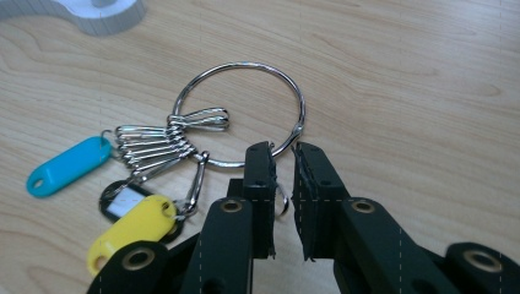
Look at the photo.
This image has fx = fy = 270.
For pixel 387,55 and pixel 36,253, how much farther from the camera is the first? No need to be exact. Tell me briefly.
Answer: 7 centimeters more distance.
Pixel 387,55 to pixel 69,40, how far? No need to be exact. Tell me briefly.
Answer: That's roughly 25 centimeters.
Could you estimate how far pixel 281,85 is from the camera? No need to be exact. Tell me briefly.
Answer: Roughly 19 centimeters.
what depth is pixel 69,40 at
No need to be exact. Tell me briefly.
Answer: The depth is 21 centimeters.
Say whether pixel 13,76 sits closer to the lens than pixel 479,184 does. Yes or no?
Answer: no
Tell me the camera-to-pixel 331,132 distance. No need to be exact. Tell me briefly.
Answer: Maybe 17 centimeters.
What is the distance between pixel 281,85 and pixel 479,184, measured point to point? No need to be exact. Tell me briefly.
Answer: It's about 13 centimeters.
